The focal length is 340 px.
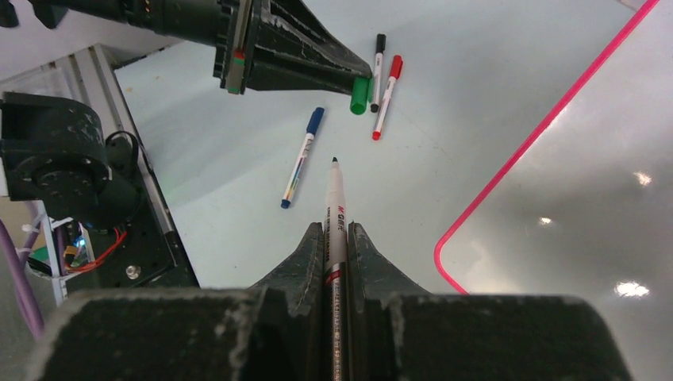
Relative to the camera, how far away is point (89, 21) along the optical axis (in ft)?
1.631

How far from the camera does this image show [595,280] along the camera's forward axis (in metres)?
0.252

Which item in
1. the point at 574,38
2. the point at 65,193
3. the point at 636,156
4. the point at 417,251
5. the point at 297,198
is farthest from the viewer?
the point at 574,38

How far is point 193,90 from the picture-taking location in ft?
1.547

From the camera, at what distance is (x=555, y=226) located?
0.870 feet

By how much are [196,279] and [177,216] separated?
7.8 cm

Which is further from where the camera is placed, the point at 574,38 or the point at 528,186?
the point at 574,38

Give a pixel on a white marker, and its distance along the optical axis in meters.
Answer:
[335,199], 0.140 meters

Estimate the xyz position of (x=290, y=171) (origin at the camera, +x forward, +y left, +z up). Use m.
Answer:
(0.402, 0.057, 0.025)

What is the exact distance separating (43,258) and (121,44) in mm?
354

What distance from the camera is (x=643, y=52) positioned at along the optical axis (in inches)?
8.63

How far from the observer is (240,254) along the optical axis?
0.357 meters

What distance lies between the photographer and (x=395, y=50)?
0.487 meters

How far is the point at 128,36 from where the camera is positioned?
0.535m

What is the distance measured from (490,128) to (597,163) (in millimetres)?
182

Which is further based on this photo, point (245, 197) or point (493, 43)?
point (493, 43)

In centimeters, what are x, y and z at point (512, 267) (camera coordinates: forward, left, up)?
(28.3, -14.4, -6.2)

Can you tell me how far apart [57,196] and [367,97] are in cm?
26.7
